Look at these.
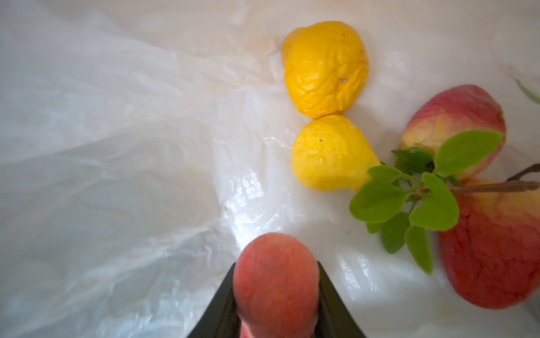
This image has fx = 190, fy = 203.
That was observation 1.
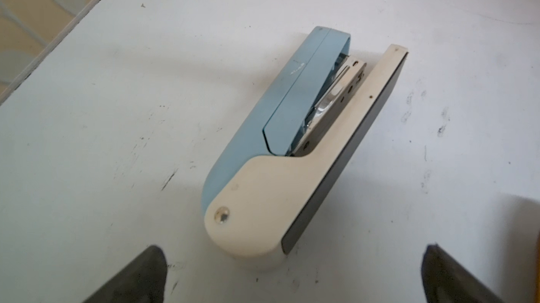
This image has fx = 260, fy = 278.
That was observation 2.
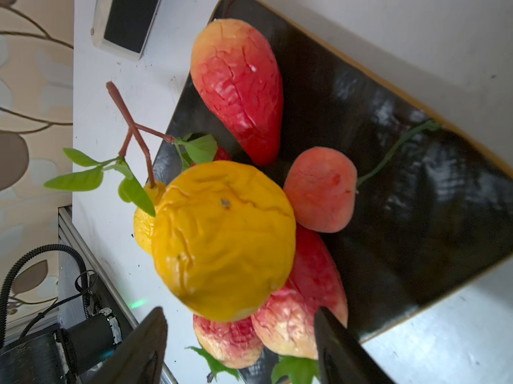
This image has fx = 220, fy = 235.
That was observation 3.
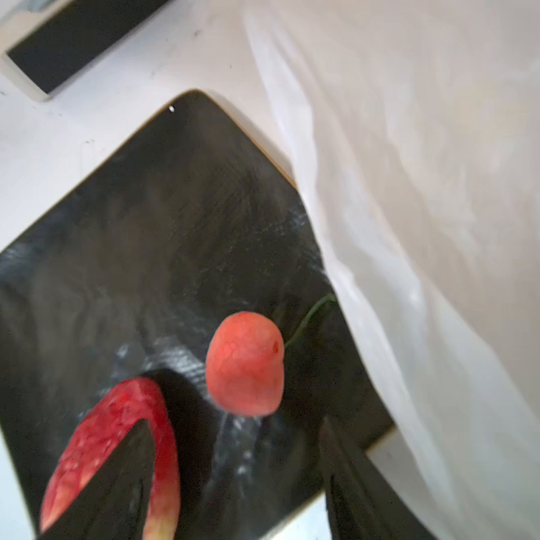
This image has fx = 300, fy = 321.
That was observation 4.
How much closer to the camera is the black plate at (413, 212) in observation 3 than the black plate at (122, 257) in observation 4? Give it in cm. 8.0
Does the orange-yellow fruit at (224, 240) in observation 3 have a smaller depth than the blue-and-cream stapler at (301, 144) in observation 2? yep
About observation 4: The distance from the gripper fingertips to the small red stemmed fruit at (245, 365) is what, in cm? 2.7
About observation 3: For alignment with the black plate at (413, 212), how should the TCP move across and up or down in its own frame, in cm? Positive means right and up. [+8.1, +3.4]
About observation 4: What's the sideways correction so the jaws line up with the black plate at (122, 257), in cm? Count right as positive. -6.6
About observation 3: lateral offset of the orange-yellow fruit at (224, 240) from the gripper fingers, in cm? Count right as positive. -0.4
